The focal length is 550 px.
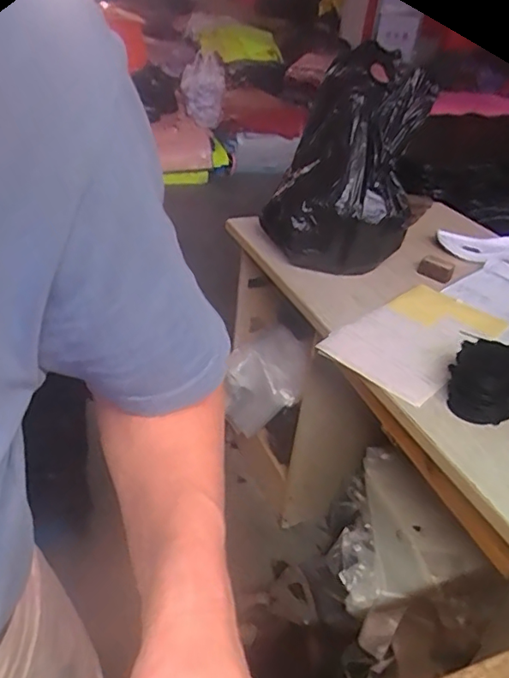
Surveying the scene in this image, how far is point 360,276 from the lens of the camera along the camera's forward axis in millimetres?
1174

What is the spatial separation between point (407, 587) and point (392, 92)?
1018 mm

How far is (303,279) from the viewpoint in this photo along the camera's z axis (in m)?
1.151

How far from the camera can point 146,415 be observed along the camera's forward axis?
319 millimetres

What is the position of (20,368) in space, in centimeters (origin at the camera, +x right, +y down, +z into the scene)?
(-10.9, 1.4, 25.5)

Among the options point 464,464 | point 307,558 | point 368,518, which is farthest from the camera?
point 307,558

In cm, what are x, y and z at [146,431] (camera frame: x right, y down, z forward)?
(-6.3, 5.4, 31.7)

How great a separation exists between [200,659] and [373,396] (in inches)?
29.15

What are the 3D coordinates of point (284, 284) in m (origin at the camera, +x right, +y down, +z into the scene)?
(0.063, -0.115, 1.155)

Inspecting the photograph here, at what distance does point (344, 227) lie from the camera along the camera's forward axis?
112.1 cm

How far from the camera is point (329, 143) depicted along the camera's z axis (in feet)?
3.937

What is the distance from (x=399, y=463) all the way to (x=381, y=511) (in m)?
0.135

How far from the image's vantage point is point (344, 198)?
1.124m

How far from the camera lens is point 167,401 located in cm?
31.0

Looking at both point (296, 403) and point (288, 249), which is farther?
point (296, 403)

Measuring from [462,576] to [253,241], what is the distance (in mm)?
851

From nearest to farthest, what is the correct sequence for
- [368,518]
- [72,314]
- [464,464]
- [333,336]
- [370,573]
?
[72,314] < [464,464] < [333,336] < [370,573] < [368,518]

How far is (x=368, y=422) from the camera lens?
1.426m

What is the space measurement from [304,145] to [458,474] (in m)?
0.822

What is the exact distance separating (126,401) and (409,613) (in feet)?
3.269

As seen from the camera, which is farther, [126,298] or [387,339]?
[387,339]

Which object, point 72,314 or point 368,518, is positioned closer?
point 72,314

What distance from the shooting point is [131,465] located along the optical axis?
0.317 metres
